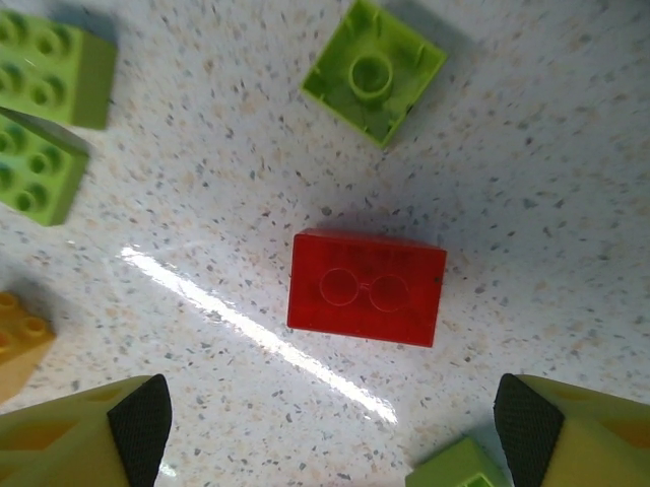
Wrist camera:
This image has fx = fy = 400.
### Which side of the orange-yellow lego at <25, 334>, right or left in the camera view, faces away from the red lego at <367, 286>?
left

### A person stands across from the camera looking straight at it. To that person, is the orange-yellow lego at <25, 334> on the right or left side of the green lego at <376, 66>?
right

